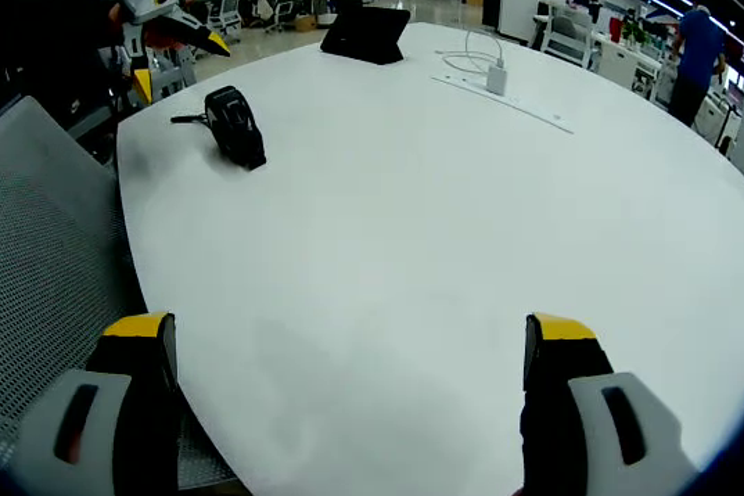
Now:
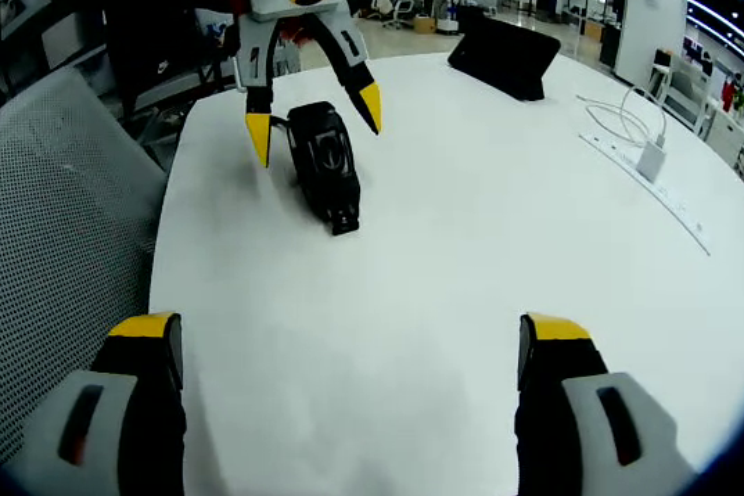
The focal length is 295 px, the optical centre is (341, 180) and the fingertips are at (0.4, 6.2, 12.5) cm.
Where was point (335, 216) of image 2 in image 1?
[249, 158]
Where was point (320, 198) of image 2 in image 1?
[236, 149]
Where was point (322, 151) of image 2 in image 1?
[232, 113]
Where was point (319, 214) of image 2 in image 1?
[237, 161]
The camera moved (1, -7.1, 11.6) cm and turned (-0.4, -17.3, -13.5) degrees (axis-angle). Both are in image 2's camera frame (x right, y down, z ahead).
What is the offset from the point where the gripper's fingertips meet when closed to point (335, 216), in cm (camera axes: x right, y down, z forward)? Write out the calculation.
In image 1: (249, 158)
Lens distortion: small
Corrected for the turn = (249, 158) rotated by (0.4, 17.3, 13.5) degrees = (348, 147)
Disparity in y = 147 - 216 = -69 px
Pixels from centre = 147 - 180 = -33 px
Depth = (focal length * move down - pixels from centre * move ahead) / disparity = (295 * (-7.1) - (-33) * 11.6) / (-69) = (-2094.5 - (-382.8)) / (-69) = -1711.7 / (-69) = 24.8 cm
Right of the camera = (x - centre x) * depth / focal length = (335 - 341) * 24.8 / 295 = -0.5 cm
Down from the camera = (y - centre y) * depth / focal length = (216 - 180) * 24.8 / 295 = 3.0 cm
Offset = (right, down, depth) - fingertips = (-0.5, 3.0, 24.8) - (0.4, 6.2, 12.5) = (-0.9, -3.2, 12.3) cm
Would the fingertips close on that exact spot? no
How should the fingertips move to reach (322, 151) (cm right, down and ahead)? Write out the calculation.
In image 1: (232, 113)
Lens distortion: too large to triangulate
Depth by eye ≈ 22.6 cm
Right of the camera = (x - centre x) * depth / focal length = (322 - 341) * 22.6 / 295 = -1.5 cm
Down from the camera = (y - centre y) * depth / focal length = (151 - 180) * 22.6 / 295 = -2.2 cm
Offset = (right, down, depth) - fingertips = (-1.5, -2.2, 22.6) - (0.4, 6.2, 12.5) = (-1.9, -8.4, 10.1) cm
Would the fingertips close on that exact spot? no
